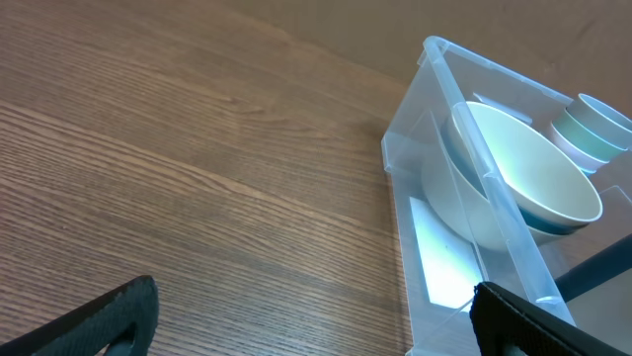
(1) Is pixel <487, 329> nearer the camera than pixel <540, 167>, or is it the reverse?
Solution: pixel <487, 329>
(2) Is pixel <452, 155> nearer the camera than pixel <490, 217>, or is it the reverse?
Solution: pixel <490, 217>
(3) Is pixel <288, 213> nearer the camera than pixel <457, 170>, or is it the reverse?
Solution: pixel <457, 170>
